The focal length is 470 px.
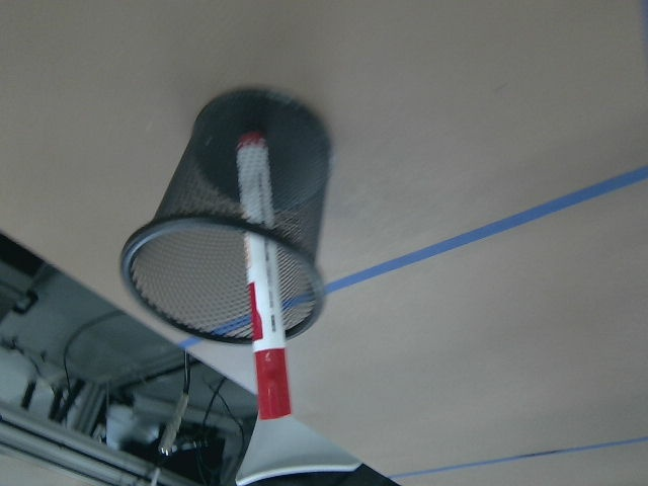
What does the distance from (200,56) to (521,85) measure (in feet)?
0.56

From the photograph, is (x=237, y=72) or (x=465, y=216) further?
(x=465, y=216)

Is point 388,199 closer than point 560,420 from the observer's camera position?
Yes

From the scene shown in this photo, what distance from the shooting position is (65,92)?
26.6 cm

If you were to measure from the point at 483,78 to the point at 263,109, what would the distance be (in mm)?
120

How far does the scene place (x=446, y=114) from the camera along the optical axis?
0.27 meters

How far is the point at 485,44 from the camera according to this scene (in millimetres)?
236

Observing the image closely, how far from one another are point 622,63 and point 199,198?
0.753 feet

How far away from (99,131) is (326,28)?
0.15 m

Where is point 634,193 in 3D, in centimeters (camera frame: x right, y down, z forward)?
(19.7, -3.2, 29.7)

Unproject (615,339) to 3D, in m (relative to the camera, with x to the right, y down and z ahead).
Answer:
(0.259, 0.084, 0.418)

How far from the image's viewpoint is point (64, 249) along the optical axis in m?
0.36

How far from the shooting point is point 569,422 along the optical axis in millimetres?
539

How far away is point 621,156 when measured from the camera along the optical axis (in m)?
0.28

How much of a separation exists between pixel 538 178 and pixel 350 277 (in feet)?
0.50

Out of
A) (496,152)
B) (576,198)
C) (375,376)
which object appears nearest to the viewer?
(496,152)

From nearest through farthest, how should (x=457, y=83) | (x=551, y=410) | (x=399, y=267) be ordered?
(x=457, y=83) → (x=399, y=267) → (x=551, y=410)

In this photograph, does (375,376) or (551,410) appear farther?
(551,410)

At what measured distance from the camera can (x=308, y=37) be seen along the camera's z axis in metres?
0.24

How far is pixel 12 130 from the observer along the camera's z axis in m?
0.28

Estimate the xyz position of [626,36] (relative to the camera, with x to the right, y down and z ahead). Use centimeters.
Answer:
(15.1, -10.4, 23.4)

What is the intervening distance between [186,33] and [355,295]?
231 millimetres

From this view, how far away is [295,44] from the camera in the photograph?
0.24 m
